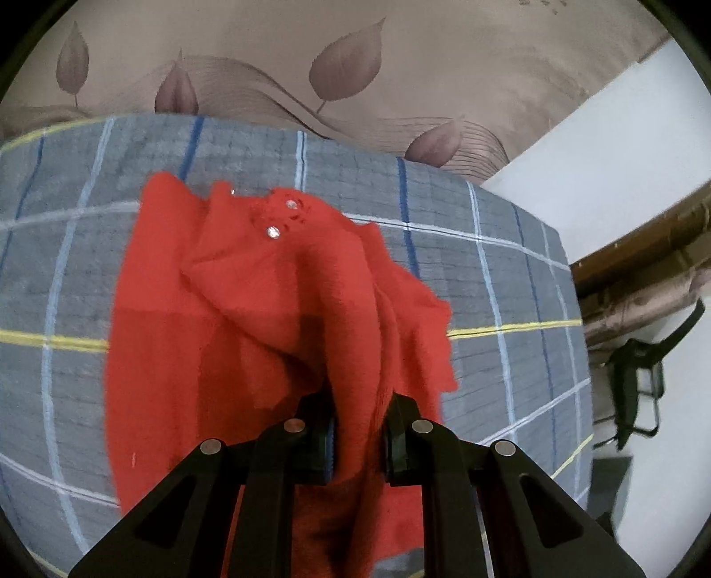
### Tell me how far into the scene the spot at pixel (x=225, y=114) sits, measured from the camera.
19.5 centimetres

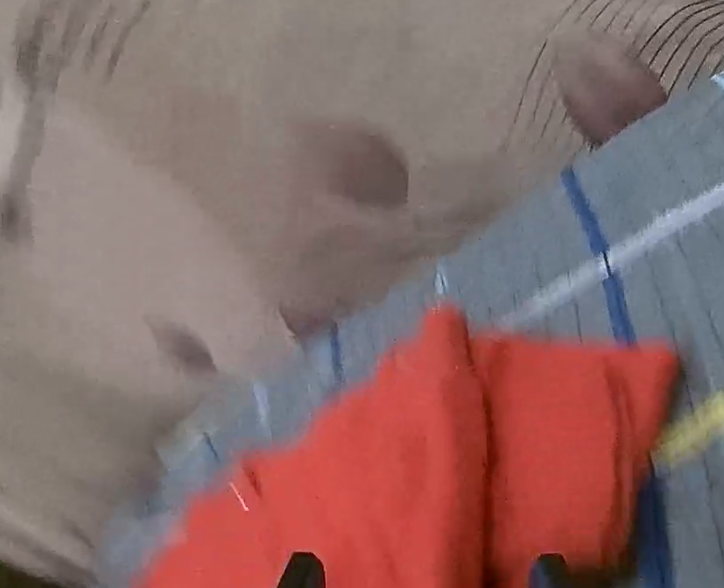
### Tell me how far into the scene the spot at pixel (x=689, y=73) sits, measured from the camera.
24.8 centimetres

